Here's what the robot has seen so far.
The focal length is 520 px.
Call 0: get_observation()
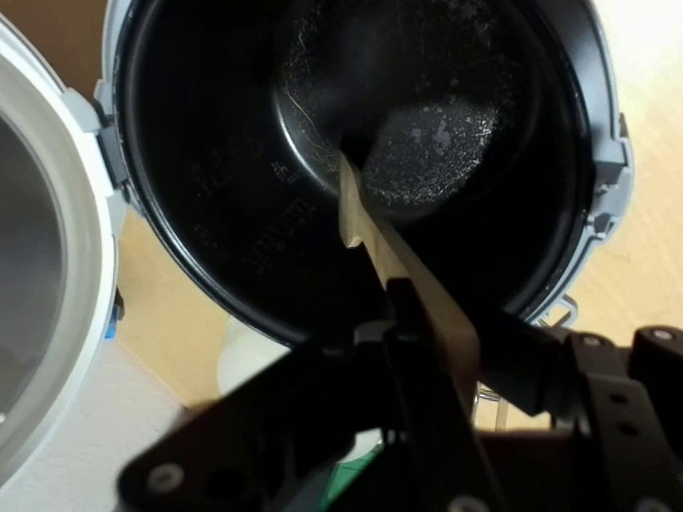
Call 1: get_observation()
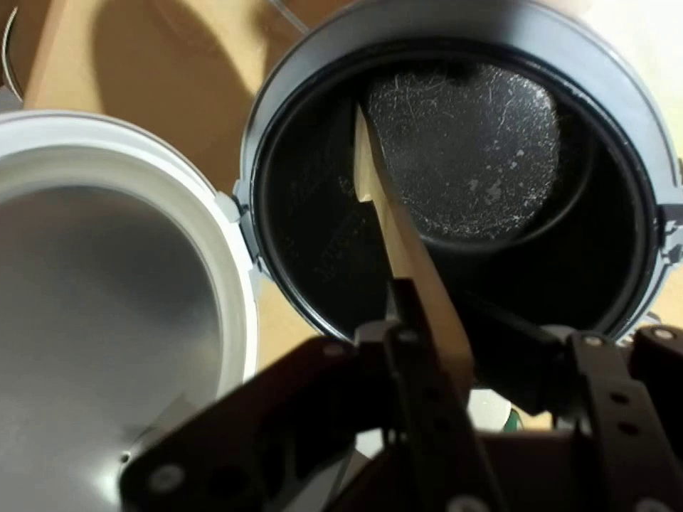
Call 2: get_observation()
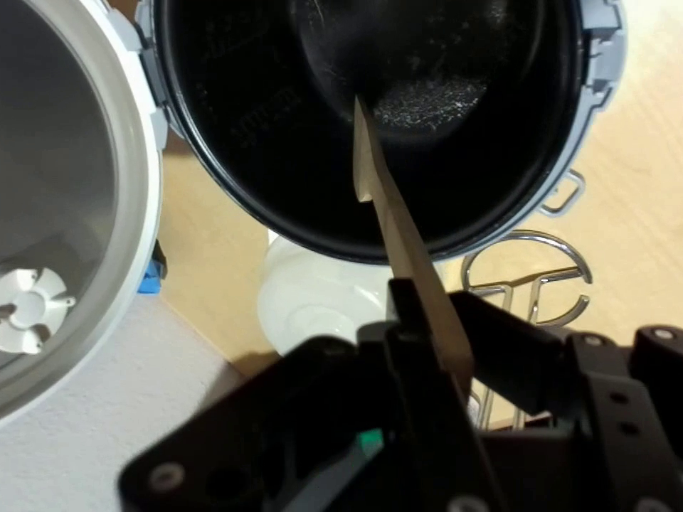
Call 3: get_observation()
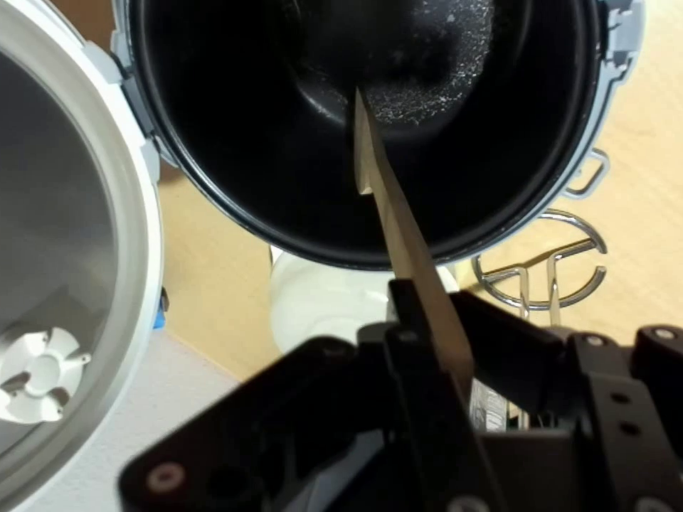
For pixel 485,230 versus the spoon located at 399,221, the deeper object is pixel 485,230.
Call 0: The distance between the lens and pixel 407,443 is 8.5 centimetres.
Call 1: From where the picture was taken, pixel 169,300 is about 32.2 centimetres away.
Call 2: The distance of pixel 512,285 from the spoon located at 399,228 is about 42.6 centimetres.
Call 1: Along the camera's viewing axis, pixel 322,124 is 38.4 centimetres out.
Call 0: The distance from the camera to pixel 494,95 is 35.1 centimetres.
